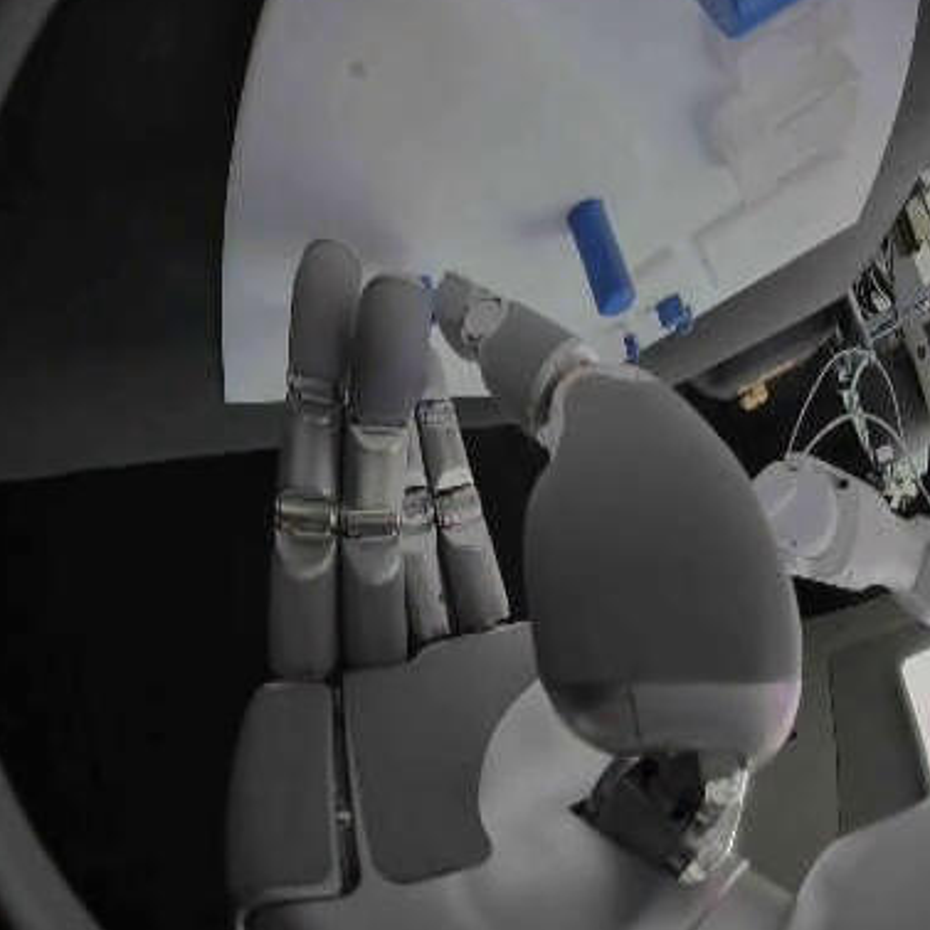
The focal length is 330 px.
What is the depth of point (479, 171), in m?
0.105
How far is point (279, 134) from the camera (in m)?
0.062
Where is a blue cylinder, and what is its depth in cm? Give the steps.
Pixel: (600, 252)
Edges: (583, 204), (620, 311)
Size in the image = √((620 - 583)² + (311 - 204)²) = 113 px
Real size ≈ 4.1 cm
Distance from the camera = focal length × real size / size in the image = 330 × 4.1 / 113 = 12.0 cm
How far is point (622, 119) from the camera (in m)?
0.099
